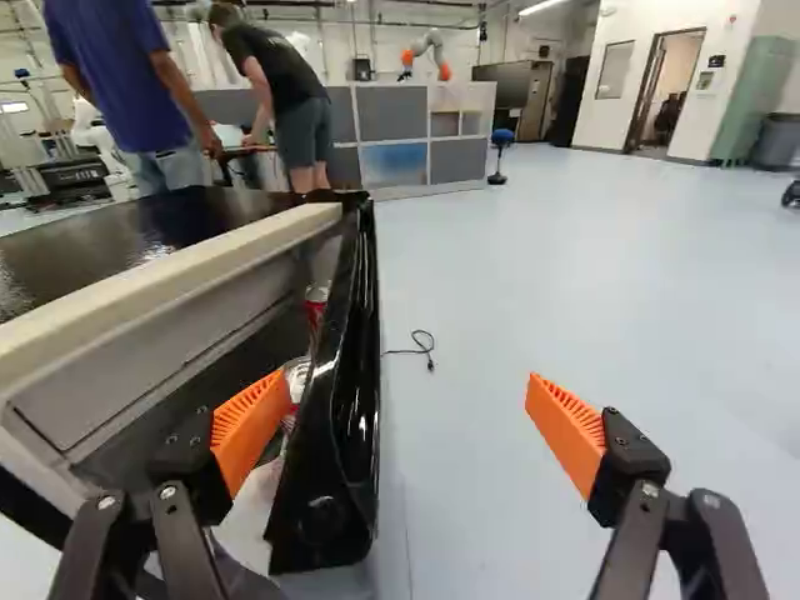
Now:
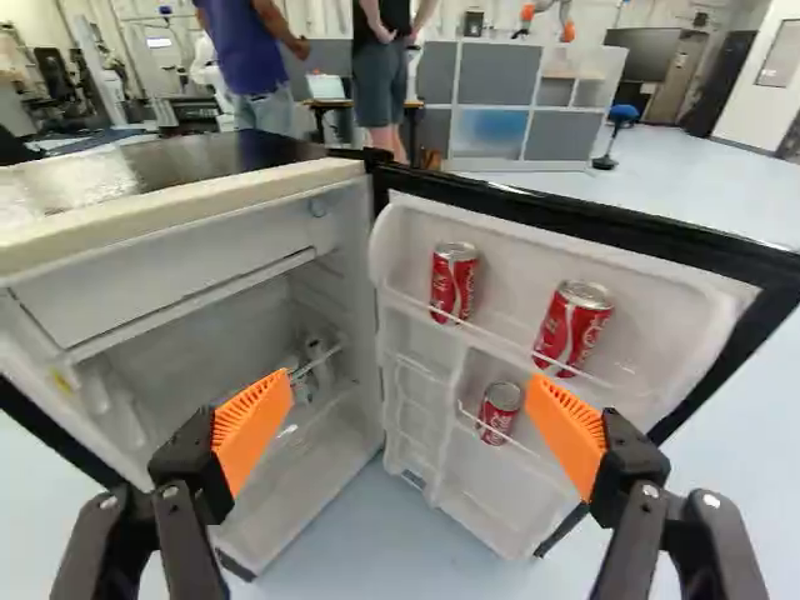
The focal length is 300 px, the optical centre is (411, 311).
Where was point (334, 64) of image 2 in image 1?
[229, 113]
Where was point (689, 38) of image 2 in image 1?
[538, 67]
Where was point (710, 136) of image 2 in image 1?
[571, 145]
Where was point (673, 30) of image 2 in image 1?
[524, 62]
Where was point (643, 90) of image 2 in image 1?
[511, 114]
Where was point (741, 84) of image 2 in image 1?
[585, 100]
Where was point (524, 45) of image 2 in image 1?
[411, 86]
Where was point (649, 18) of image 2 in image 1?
[504, 54]
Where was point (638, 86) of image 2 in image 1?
[507, 112]
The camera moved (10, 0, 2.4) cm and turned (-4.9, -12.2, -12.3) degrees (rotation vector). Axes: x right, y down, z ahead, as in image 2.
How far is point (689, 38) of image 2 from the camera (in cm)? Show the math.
Match in image 1: (538, 67)
Lens distortion: too large to triangulate
Estimated depth ~ 580.2 cm
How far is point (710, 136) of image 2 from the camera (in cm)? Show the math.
Match in image 1: (571, 145)
Lens distortion: too large to triangulate
Estimated depth ~ 586.3 cm
